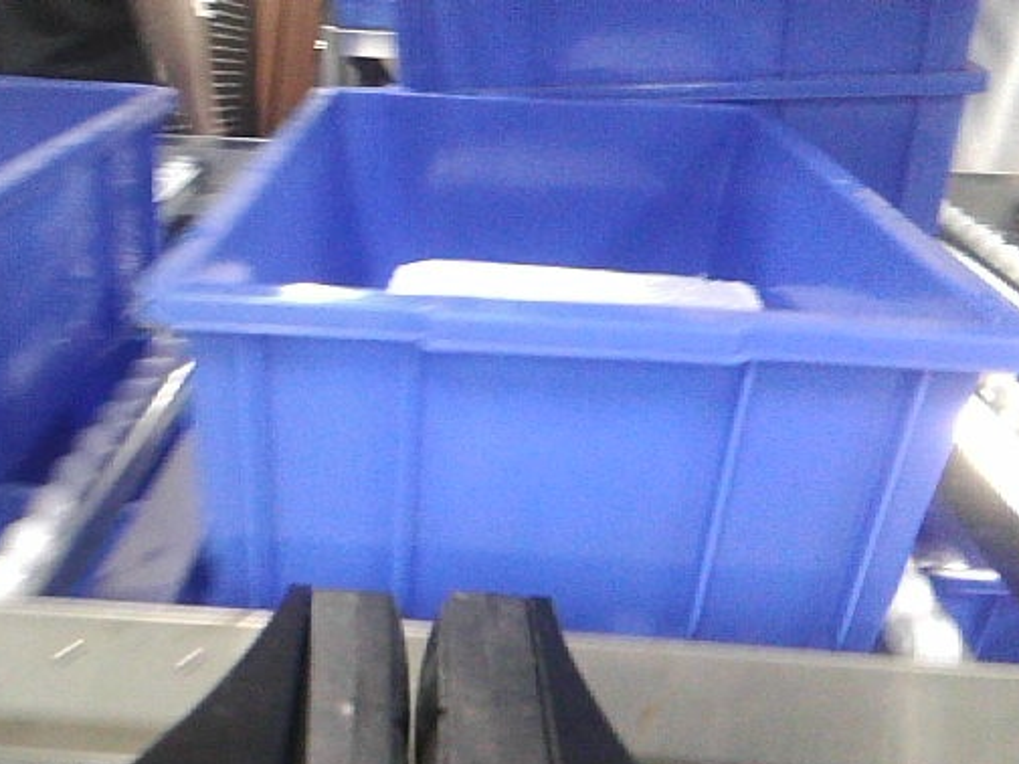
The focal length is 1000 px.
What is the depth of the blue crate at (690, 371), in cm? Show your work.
Actual size ≈ 32.4 cm
Edges: (181, 333), (969, 393)
Size in pixels = √((969 − 181)² + (393 − 333)²) = 790 px
Distance from the camera = focal length × actual size ÷ size in pixels = 1000 × 32.4 ÷ 790 = 41.0 cm
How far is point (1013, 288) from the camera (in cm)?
112.8
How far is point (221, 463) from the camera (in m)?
0.450
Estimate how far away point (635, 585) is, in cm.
45.9
